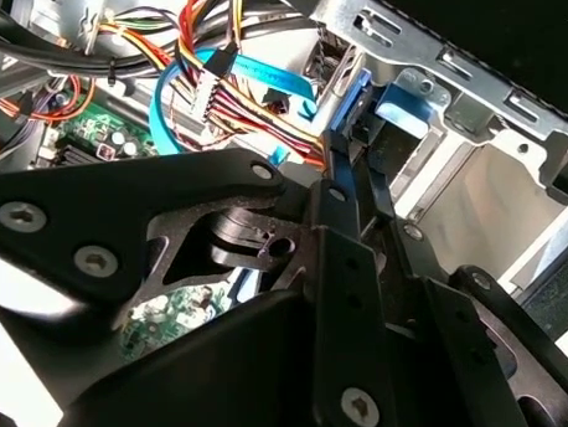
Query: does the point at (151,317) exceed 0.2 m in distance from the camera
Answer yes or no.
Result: yes
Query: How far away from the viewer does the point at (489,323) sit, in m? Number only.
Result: 0.111
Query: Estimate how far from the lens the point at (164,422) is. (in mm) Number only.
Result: 62
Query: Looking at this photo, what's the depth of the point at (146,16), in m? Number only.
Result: 0.280
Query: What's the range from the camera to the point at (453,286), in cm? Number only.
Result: 11.9
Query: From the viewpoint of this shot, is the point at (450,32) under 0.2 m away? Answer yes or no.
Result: yes
